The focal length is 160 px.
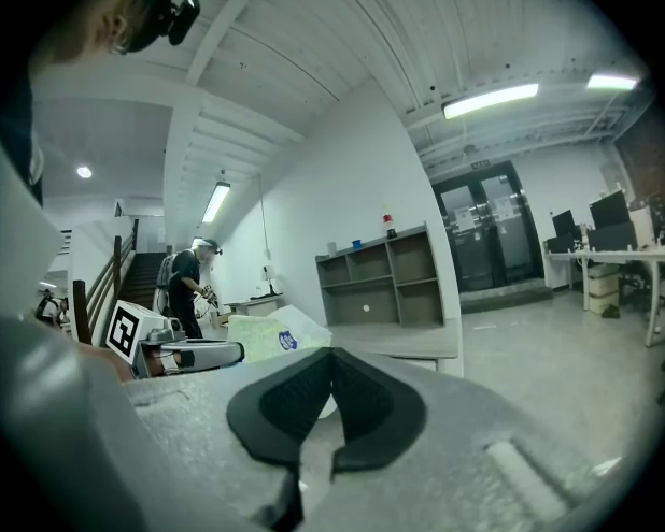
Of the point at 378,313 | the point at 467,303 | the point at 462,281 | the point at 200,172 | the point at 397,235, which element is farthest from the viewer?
the point at 462,281

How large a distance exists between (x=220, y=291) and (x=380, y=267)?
4295 mm

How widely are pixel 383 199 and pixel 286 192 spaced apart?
122.1cm

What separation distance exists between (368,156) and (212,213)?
101.22 inches

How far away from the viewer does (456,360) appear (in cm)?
84.9

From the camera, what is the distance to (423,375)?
62 millimetres

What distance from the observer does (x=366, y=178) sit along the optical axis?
3.809 ft

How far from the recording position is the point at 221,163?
1787 millimetres

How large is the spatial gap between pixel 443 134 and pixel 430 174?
102.2cm

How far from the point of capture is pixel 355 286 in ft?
4.175

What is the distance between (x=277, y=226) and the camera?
194.1 centimetres

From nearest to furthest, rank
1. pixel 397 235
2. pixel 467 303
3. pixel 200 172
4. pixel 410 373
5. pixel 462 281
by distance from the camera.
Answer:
pixel 410 373 → pixel 397 235 → pixel 200 172 → pixel 467 303 → pixel 462 281

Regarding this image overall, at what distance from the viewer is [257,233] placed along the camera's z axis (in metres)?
2.271

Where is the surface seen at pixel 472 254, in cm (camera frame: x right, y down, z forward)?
(279.8, -23.7, 264.6)

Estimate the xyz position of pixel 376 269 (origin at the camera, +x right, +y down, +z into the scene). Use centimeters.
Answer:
(31.7, 2.4, 116.0)

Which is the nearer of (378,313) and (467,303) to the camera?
(378,313)

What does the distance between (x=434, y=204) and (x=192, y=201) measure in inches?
138.50

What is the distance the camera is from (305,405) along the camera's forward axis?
0.073 meters

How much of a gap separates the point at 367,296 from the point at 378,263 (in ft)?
0.856

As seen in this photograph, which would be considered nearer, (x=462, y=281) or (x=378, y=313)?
(x=378, y=313)

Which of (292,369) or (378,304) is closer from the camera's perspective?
(292,369)

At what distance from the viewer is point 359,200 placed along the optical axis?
47.64 inches

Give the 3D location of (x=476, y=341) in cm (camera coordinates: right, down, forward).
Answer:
(178.1, 93.6, 151.7)
